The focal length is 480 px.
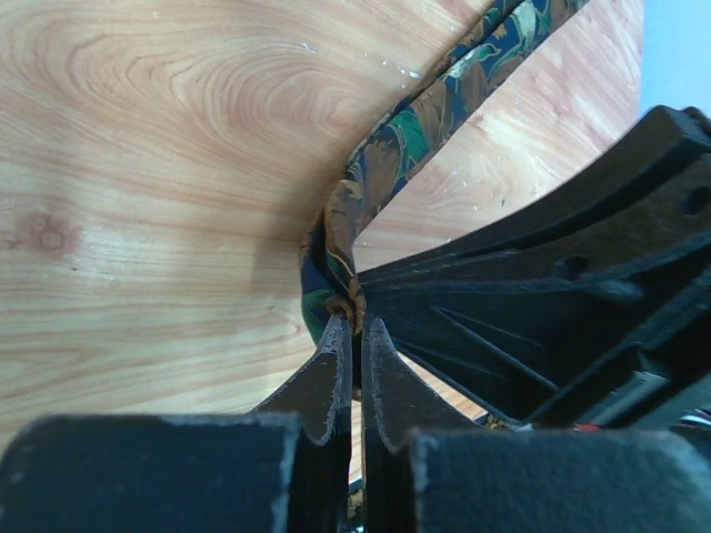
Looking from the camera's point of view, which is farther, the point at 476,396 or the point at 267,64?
the point at 267,64

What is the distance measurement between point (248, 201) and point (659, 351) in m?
0.144

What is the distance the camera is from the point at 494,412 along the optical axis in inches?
6.49

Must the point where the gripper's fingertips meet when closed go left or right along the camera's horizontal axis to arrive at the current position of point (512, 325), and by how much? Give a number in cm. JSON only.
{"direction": "right", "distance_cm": 5.0}

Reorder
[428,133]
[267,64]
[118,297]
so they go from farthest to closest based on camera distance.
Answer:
[428,133], [267,64], [118,297]

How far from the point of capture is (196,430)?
3.4 cm

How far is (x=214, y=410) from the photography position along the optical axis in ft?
0.575

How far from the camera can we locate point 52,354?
0.134 metres

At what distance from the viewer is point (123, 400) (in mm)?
150

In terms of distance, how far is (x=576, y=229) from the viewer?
0.141 metres

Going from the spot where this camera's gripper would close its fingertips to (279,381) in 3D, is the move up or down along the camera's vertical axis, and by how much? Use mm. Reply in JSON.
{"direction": "down", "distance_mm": 29}

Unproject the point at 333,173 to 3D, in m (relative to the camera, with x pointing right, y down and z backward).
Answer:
(-0.010, -0.042, -0.217)

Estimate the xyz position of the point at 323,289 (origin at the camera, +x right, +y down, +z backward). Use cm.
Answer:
(-1.1, 0.8, -16.2)

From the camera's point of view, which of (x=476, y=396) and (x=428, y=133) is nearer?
(x=476, y=396)

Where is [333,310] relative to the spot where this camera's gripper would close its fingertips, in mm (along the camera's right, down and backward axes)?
(-8, -5, -3)

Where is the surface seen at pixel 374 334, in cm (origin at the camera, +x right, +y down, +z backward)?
(0.5, 1.8, -12.4)

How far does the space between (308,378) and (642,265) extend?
8.6cm

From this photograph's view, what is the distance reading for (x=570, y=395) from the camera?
0.149 meters

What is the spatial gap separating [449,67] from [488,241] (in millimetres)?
170

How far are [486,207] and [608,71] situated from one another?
358 mm

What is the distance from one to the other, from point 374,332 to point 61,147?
3.97 inches

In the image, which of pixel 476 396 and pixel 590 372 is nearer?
pixel 590 372

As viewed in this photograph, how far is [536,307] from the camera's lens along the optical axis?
0.146 m

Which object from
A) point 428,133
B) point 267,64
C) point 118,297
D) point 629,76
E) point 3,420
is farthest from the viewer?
point 629,76

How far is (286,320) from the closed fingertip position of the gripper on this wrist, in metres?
0.058

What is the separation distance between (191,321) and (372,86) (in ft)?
0.467

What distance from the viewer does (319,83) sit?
0.207 meters
